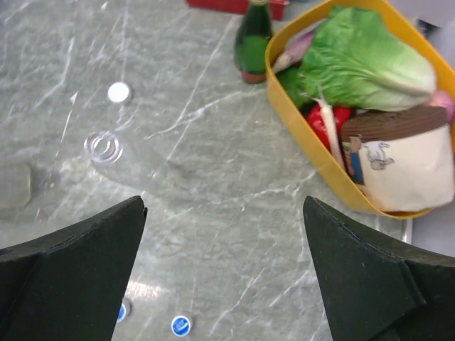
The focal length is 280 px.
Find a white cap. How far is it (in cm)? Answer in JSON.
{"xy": [119, 92], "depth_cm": 49.5}
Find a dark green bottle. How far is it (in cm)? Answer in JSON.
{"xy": [254, 32], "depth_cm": 38.8}
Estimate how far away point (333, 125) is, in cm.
38.4
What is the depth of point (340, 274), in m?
0.098
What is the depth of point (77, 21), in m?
0.537
